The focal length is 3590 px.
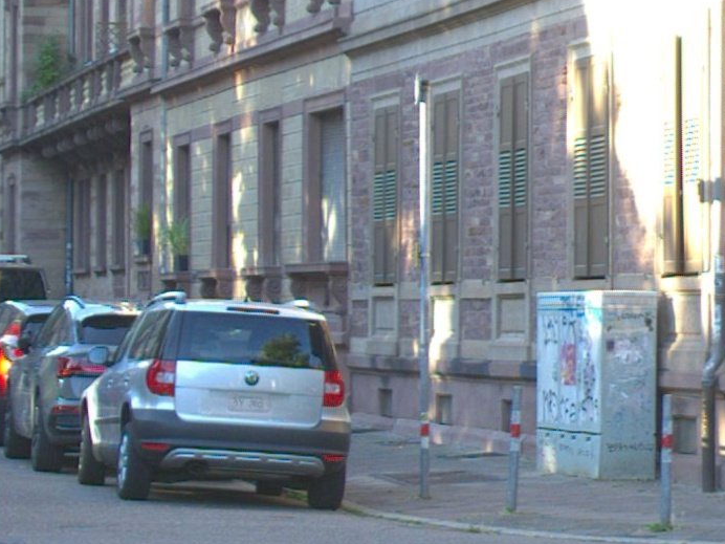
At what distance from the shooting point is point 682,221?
3117 cm

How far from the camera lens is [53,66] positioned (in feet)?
250

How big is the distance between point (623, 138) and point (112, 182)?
42.9m

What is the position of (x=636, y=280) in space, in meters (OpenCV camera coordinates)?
(2.48, 0.08, 32.35)

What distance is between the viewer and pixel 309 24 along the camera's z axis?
47.3 meters

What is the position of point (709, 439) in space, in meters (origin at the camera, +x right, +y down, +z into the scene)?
(2.96, 1.42, 30.60)

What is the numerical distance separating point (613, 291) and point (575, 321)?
1285mm

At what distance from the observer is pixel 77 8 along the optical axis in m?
76.4

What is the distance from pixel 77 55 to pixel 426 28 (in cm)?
3641

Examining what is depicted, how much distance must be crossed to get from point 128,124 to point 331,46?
19419mm

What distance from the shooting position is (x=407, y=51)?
1616 inches

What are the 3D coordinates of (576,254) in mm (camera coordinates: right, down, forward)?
(2065, -173, 34531)

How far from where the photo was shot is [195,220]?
2201 inches

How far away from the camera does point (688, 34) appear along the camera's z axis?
30.9m

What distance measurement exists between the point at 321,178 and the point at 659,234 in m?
14.9

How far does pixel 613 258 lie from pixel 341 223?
12.7 m

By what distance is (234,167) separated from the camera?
5267cm

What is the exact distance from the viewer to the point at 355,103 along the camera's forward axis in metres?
44.3
